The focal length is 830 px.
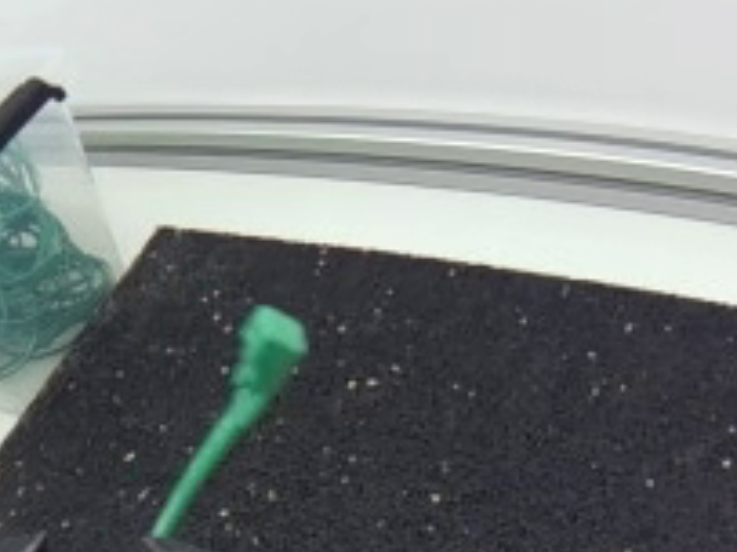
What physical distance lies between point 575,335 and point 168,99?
1.331ft

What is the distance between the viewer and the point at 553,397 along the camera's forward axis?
1.395ft

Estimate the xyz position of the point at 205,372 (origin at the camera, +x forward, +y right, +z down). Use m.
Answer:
(0.480, -0.096, 0.057)

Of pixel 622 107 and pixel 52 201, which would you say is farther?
pixel 622 107

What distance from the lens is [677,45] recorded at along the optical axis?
19.30 inches

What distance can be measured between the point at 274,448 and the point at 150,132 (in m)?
0.334

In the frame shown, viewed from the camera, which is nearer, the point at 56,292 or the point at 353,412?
the point at 353,412

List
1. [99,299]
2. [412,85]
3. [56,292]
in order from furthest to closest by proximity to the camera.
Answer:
[412,85]
[99,299]
[56,292]

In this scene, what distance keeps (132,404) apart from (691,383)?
12.61 inches

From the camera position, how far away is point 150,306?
53.1 cm

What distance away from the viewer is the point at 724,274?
479mm

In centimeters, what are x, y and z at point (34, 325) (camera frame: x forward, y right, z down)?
(49.4, -21.1, 3.1)

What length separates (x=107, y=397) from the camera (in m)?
0.479

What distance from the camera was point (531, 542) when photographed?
1.209 ft

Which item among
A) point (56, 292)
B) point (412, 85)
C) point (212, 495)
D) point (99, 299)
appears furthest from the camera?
point (412, 85)

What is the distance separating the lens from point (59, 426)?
46.8 centimetres

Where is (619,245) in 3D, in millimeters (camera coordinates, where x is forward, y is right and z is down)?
(514, 163, -21)

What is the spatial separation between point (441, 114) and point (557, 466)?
281 mm

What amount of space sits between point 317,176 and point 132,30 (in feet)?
0.642

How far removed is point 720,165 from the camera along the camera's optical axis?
495 millimetres

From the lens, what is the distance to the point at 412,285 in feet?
1.648

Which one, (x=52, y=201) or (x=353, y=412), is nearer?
(x=353, y=412)

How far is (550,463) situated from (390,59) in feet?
1.021
